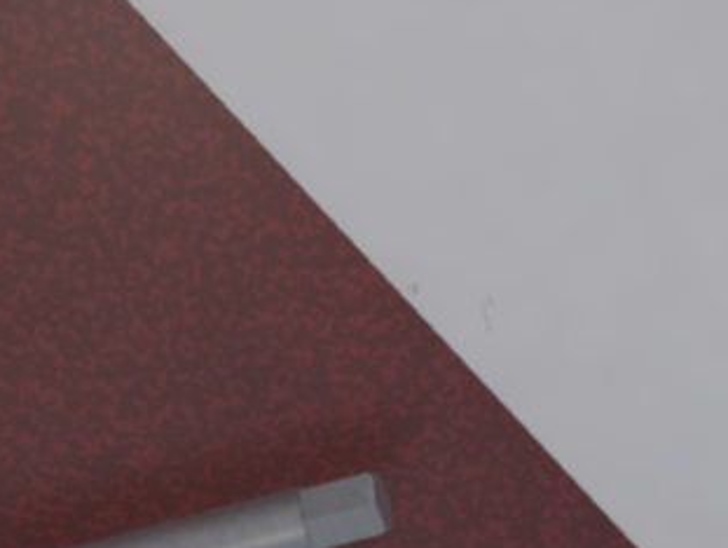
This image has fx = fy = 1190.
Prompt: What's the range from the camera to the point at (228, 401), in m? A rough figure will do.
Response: The camera is 0.16 meters from the point at (228, 401).

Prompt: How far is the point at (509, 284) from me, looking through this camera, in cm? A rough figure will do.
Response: Maybe 15 centimeters.

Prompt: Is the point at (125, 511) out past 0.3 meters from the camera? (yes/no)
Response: No

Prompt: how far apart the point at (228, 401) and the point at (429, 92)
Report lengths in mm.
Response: I get 51 millimeters.

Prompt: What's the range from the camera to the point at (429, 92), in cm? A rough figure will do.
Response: Approximately 15 centimeters.

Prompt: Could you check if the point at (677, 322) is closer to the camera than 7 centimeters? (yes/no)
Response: No

